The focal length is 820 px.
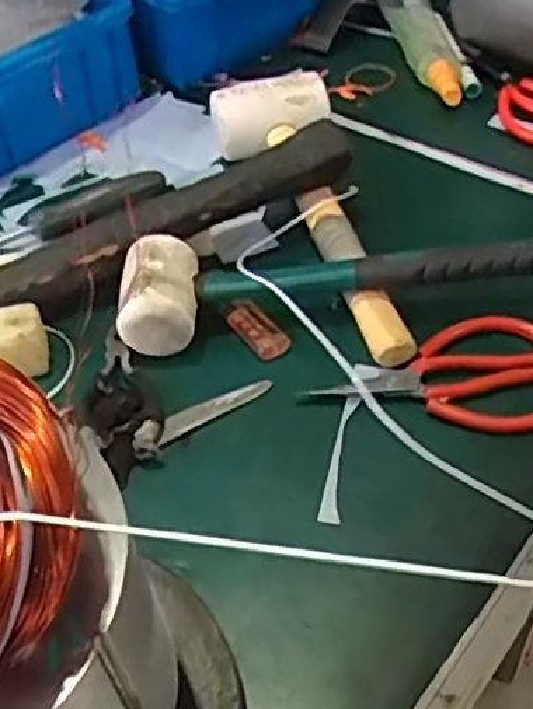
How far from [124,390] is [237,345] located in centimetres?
7.8

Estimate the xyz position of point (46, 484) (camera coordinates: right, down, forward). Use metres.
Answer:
(-0.062, 0.037, 0.234)

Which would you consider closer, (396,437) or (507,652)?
(396,437)

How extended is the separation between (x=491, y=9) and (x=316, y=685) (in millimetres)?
572

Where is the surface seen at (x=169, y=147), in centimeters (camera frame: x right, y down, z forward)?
(-7.7, -16.3, 69.5)

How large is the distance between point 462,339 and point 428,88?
0.284 meters

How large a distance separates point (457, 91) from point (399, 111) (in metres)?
0.051

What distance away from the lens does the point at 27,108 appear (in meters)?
0.660

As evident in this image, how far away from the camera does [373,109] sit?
71.0cm

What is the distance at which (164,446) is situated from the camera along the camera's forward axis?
0.475 meters

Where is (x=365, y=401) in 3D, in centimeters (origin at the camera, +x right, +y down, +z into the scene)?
(5.8, 2.8, 47.9)

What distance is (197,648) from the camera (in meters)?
0.375

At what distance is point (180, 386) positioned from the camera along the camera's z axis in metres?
0.510

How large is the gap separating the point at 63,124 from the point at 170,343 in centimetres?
26.0

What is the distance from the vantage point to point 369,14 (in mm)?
811

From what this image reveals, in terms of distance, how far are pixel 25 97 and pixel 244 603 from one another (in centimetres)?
43.6

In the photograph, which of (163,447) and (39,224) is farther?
(39,224)

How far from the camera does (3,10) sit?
25.08 inches

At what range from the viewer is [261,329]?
1.737 ft

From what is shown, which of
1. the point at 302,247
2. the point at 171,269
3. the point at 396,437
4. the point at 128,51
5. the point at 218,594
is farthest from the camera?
the point at 128,51

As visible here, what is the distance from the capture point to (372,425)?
47.1cm

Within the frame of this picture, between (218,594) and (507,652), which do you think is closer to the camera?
(218,594)

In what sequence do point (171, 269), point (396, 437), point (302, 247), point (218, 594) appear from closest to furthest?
point (218, 594)
point (396, 437)
point (171, 269)
point (302, 247)
